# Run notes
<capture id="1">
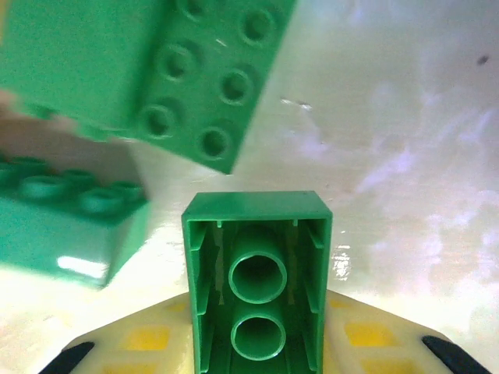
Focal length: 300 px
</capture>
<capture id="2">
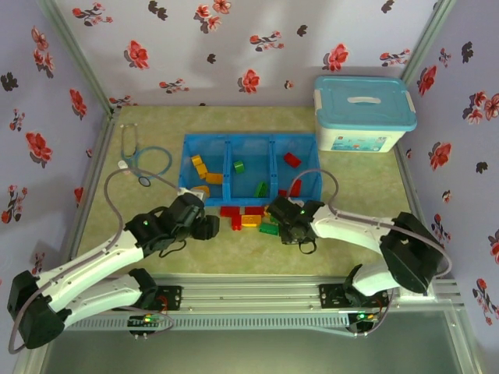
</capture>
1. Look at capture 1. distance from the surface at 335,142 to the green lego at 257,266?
Roughly 52 millimeters.
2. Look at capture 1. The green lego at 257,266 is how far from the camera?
Roughly 81 millimeters.
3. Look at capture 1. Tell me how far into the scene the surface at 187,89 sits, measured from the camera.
Roughly 82 millimeters.
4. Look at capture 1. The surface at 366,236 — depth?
Roughly 113 millimeters.
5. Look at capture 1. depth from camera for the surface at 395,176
Roughly 108 millimeters.
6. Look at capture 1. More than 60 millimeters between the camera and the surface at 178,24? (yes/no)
Yes.
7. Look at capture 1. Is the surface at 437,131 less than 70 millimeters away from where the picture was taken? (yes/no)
No.
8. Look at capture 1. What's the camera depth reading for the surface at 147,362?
Roughly 58 millimeters.
